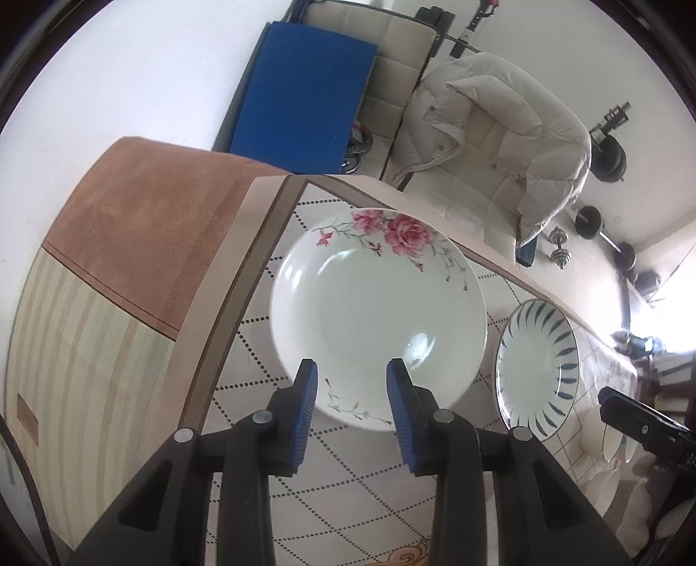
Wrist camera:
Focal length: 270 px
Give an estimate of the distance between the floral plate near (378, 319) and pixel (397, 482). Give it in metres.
0.168 metres
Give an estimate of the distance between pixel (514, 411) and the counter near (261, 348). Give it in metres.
0.295 metres
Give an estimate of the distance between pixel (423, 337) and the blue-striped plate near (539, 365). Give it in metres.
0.185 metres
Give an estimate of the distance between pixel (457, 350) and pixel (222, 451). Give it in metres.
0.239 metres
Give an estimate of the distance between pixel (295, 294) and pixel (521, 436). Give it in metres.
0.207 metres
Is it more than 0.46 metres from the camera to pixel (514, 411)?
nope
